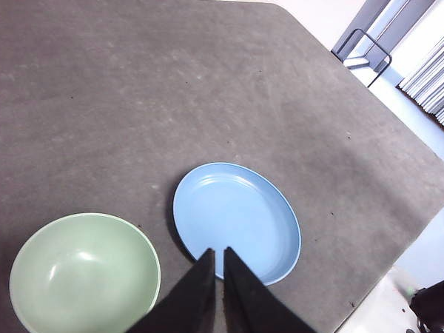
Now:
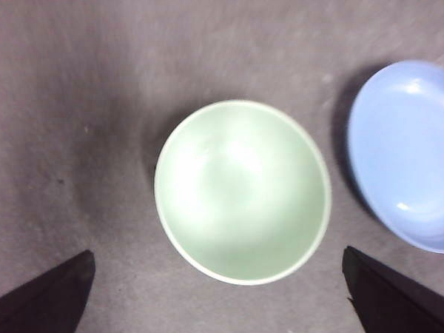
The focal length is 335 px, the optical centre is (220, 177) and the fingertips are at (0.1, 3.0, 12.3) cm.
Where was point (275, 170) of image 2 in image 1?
[121, 260]
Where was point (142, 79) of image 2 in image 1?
out of view
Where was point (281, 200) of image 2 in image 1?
[130, 281]
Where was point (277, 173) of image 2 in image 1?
[123, 262]
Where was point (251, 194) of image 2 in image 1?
[104, 284]
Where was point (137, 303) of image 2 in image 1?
out of view
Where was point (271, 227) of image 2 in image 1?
[126, 304]
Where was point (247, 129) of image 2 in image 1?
[89, 234]
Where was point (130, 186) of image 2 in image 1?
out of view
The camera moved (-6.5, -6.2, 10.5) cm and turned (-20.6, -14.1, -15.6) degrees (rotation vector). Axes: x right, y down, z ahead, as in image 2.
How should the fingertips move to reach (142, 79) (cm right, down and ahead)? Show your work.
Match in image 1: out of view, so can't triangulate
Estimated depth ≈ 30.0 cm
Right of the camera = (x − centre x) × depth ÷ focal length = (142 − 220) × 30.0 ÷ 335 = -7.0 cm
Down from the camera = (y − centre y) × depth ÷ focal length = (79 − 177) × 30.0 ÷ 335 = -8.8 cm
Offset = (right, down, depth) − fingertips = (-7.0, -8.8, 30.0) − (0.1, 3.0, 12.3) = (-7.1, -11.8, 17.7) cm
Between the fingers? no
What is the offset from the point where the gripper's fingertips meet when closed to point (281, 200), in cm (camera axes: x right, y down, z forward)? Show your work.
Match in image 1: (130, 281)
Lens distortion: small
Without the rotation = (130, 281) rotated by (20.6, 14.1, 15.6) degrees = (209, 142)
Shift in x = 209 − 281 = -72 px
Pixels from centre = 209 − 220 = -11 px
Depth = (focal length × move right − pixels from centre × move ahead) ÷ shift = (335 × (-6.5) − (-11) × 10.5) ÷ (-72) = (-2177.5 − (-115.5)) ÷ (-72) = -2062 ÷ (-72) = 28.6 cm
Right of the camera = (x − centre x) × depth ÷ focal length = (281 − 220) × 28.6 ÷ 335 = 5.2 cm
Down from the camera = (y − centre y) × depth ÷ focal length = (200 − 177) × 28.6 ÷ 335 = 2.0 cm
Offset = (right, down, depth) − fingertips = (5.2, 2.0, 28.6) − (0.1, 3.0, 12.3) = (5.1, -1.0, 16.3) cm
Between the fingers? no
